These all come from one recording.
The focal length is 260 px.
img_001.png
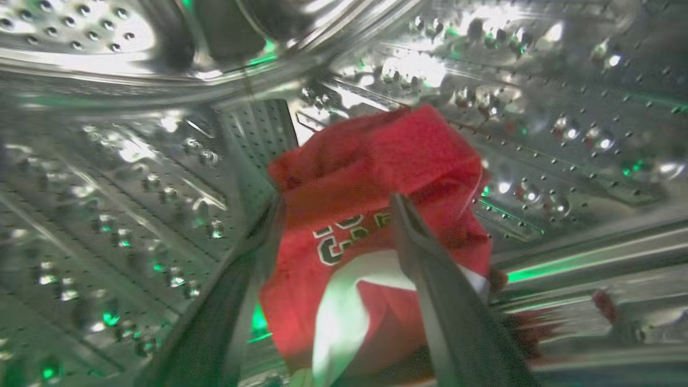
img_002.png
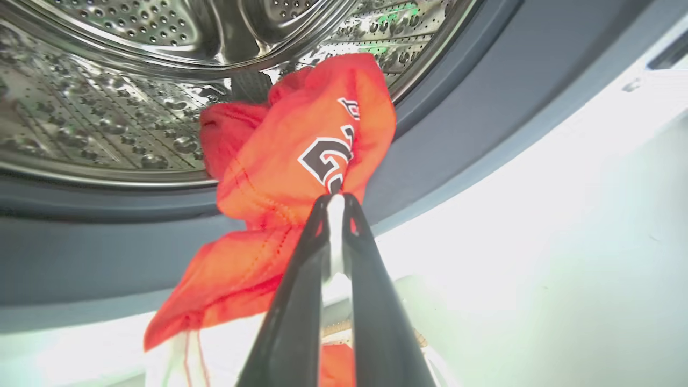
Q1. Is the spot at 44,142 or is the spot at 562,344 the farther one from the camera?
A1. the spot at 562,344

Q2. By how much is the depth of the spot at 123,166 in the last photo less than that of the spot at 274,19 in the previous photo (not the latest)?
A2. 2.3 in

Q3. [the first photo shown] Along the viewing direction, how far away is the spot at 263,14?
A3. 9.6 in

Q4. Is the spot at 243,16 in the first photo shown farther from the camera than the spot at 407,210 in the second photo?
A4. yes

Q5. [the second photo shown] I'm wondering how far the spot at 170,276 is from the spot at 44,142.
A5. 4.7 in

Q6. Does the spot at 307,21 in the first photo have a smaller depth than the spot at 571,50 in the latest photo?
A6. no

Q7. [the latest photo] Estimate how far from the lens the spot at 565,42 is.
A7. 4.9 in

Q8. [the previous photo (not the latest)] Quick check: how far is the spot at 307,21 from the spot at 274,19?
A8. 1.2 in

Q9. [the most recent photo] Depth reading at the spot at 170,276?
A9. 6.0 in

